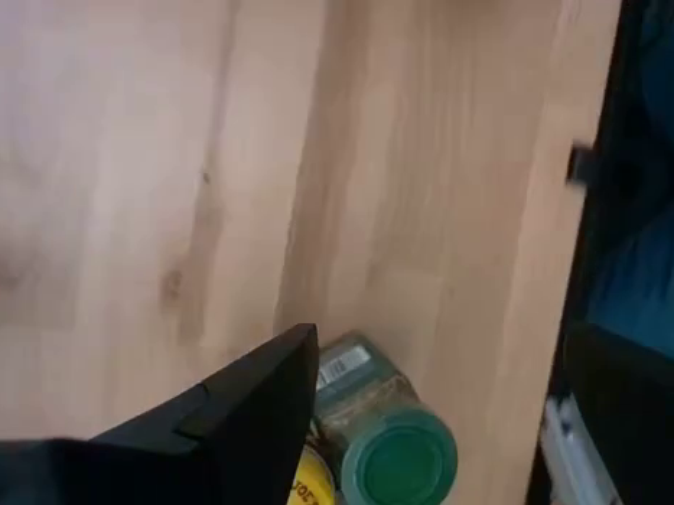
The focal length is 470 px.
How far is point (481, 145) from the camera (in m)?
0.276
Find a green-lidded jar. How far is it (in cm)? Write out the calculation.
Pixel: (393, 442)
Opposite edges: (331, 445), (428, 412)
Size in the image = √((428 − 331)² + (445 − 412)²) = 102 px
Physical size ≈ 3.6 cm
Depth = focal length × physical size / size in the image = 470 × 3.6 / 102 = 16.6 cm
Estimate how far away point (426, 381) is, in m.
0.283
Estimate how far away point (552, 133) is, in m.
0.291
